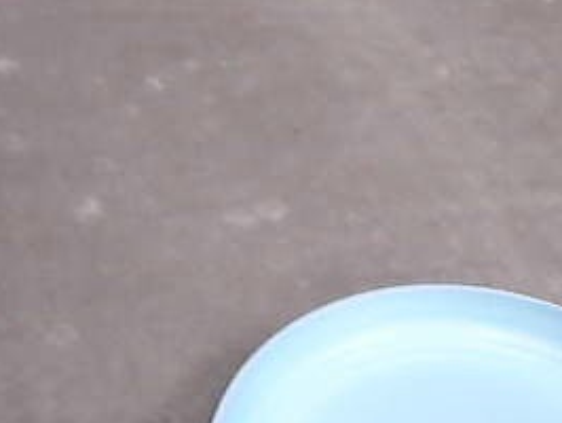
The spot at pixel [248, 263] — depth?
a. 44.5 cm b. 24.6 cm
a

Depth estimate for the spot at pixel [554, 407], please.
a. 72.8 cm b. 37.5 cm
b

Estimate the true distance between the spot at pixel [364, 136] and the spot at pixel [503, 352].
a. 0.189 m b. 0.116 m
a

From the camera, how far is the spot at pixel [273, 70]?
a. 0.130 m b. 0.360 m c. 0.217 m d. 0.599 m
d

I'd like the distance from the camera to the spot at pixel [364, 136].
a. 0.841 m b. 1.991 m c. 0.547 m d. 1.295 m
c

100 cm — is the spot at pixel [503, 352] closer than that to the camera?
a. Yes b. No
a

